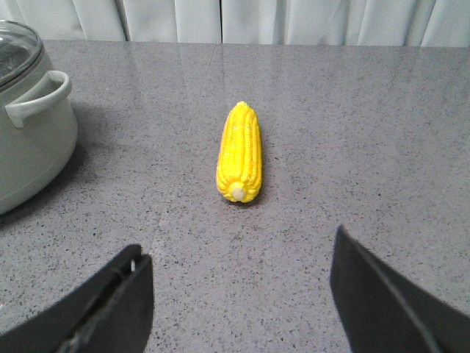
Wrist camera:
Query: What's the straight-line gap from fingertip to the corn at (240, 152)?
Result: 0.278 m, roughly.
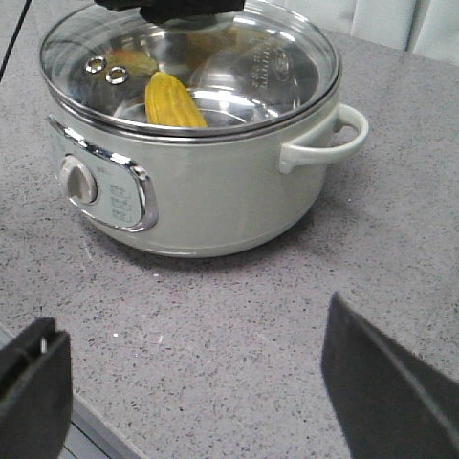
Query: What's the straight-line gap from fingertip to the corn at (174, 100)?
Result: 0.329 m, roughly.
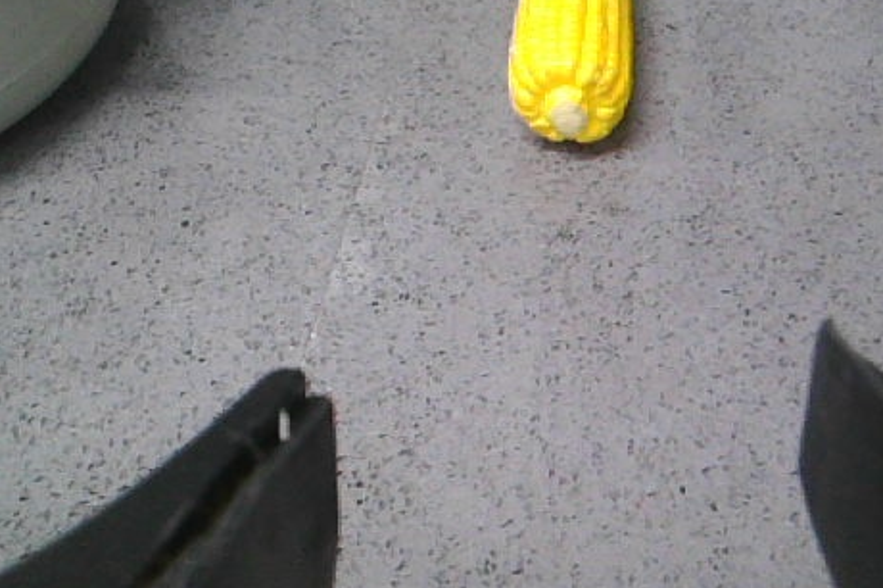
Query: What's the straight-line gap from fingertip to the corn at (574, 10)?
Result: 0.273 m, roughly.
